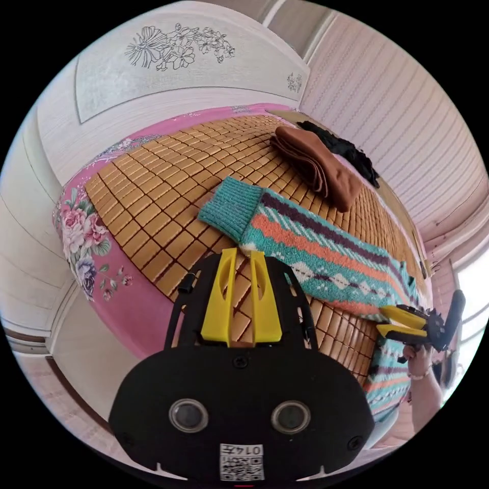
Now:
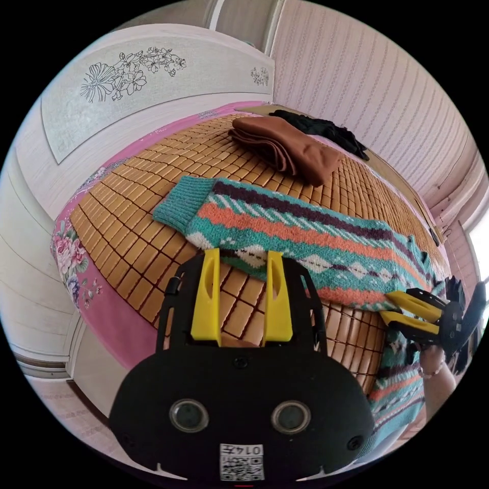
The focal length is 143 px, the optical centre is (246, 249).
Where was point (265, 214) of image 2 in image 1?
[305, 233]
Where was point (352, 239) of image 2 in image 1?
[362, 262]
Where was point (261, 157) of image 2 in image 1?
[297, 171]
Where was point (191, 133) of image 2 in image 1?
[228, 126]
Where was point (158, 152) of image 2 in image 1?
[195, 138]
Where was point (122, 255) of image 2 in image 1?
[163, 245]
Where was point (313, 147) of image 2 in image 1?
[343, 173]
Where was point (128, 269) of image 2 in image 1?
[171, 262]
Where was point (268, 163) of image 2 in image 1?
[303, 178]
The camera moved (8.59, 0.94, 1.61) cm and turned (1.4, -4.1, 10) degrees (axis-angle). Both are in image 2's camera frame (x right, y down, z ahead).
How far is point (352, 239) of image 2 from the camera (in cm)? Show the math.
Match in image 1: (362, 262)
Lens distortion: too large to triangulate
Estimated depth: about 22.2 cm
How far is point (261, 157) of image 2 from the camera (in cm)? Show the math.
Match in image 1: (297, 171)
Lens distortion: too large to triangulate
Estimated depth: about 31.6 cm
